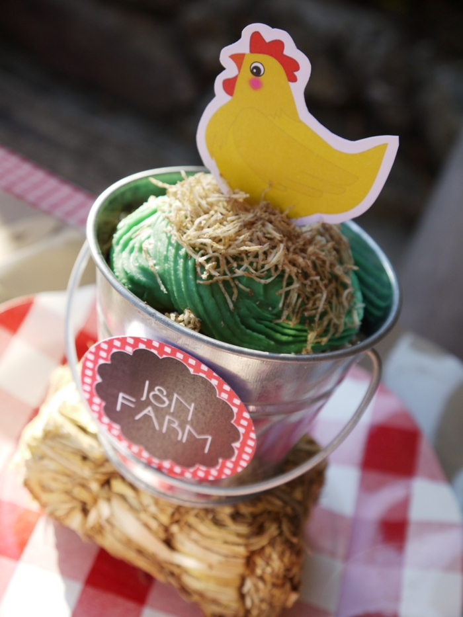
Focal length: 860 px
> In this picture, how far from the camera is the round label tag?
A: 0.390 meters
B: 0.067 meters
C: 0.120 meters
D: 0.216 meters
D
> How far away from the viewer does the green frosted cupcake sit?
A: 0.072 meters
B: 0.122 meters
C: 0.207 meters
C
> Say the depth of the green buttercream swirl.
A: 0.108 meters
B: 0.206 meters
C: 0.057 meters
B
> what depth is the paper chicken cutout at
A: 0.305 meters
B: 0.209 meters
B
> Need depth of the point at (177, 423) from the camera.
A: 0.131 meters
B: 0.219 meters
B
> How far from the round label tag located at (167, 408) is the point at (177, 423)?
0.005 meters
